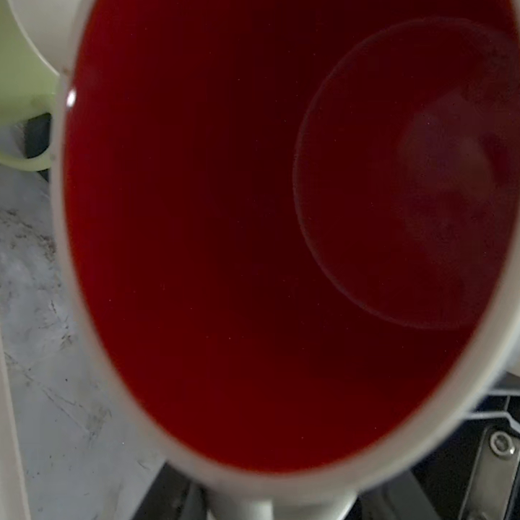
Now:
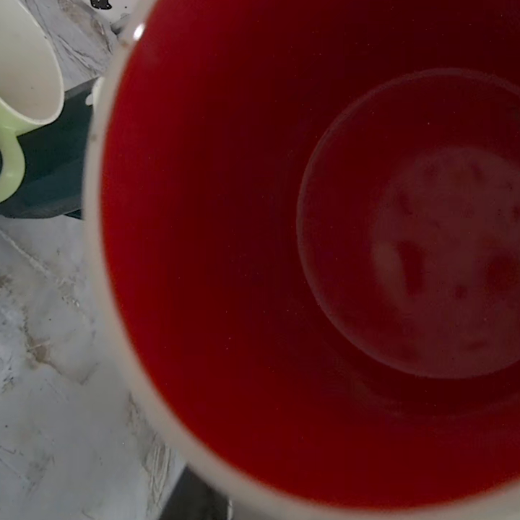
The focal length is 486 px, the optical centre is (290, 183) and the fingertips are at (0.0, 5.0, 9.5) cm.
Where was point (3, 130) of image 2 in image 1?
[52, 97]
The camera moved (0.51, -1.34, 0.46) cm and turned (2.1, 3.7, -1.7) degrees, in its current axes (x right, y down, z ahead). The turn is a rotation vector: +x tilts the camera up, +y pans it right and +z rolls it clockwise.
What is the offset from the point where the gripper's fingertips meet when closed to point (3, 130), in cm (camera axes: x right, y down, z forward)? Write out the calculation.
Match in image 1: (52, 97)
Lens distortion: small, but non-square pixels can throw off triangulation
Depth by eye ~ 26.9 cm
Right of the camera ~ -15.8 cm
Down from the camera ~ -2.8 cm
Offset = (right, down, depth) - fingertips = (-15.8, -2.8, 26.9) - (0.0, 5.0, 9.5) = (-15.8, -7.8, 17.4) cm
Between the fingers? no
